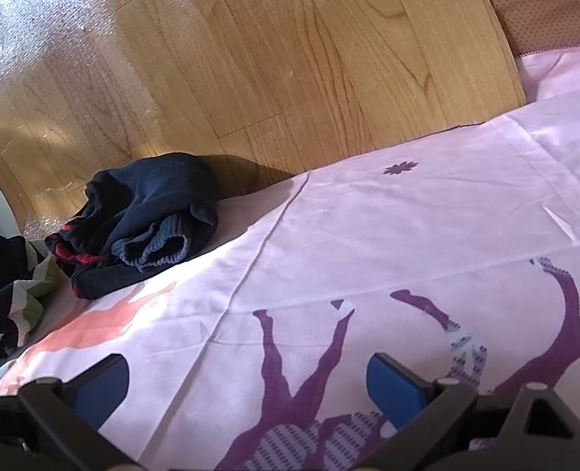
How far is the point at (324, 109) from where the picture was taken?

Approx. 392 millimeters

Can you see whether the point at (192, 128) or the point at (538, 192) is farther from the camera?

The point at (192, 128)

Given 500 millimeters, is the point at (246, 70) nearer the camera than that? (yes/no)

Yes

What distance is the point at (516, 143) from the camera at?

Approx. 280 millimeters

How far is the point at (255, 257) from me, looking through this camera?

Approx. 269 millimeters

